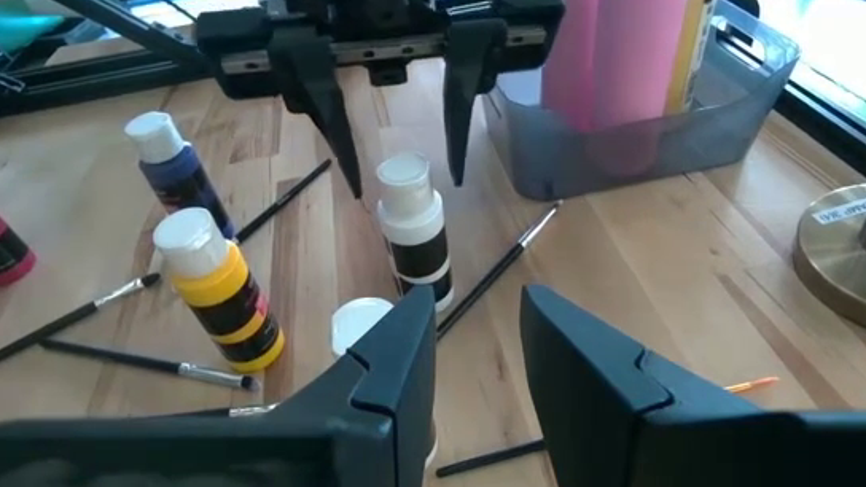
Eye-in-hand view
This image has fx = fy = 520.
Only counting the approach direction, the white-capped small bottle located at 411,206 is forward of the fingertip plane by one hundred thirty-seven millimetres.
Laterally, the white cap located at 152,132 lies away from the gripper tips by one hundred eighty millimetres to the left.
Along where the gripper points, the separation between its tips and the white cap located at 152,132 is two hundred five millimetres.
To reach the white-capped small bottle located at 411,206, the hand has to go left.
